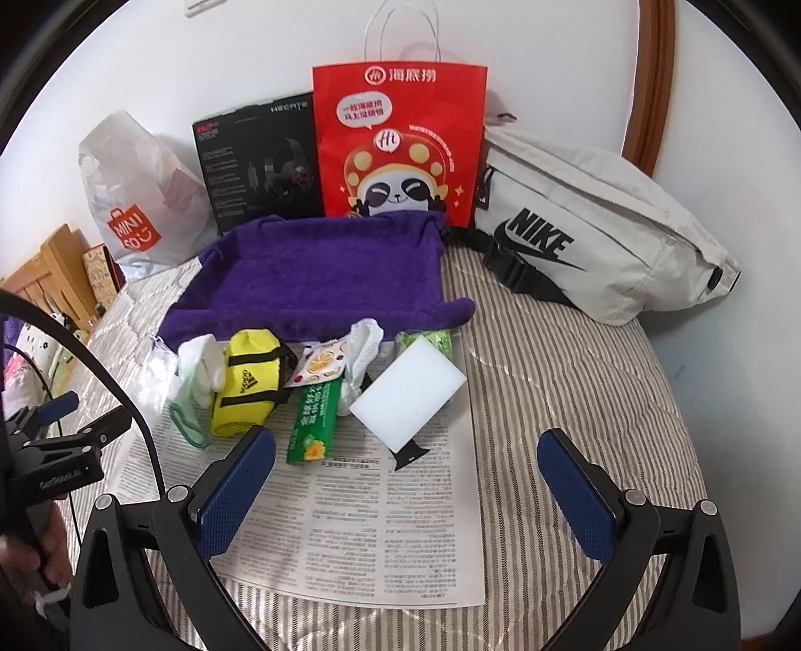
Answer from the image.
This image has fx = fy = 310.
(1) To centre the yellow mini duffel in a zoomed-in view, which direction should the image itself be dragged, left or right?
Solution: Right.
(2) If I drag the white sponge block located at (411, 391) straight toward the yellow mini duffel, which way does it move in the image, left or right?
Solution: Left.
